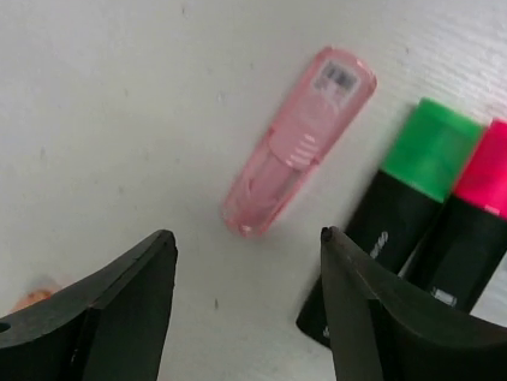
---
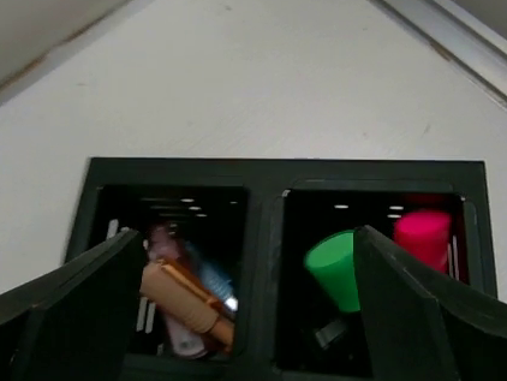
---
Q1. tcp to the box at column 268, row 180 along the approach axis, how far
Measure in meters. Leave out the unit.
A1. 0.055

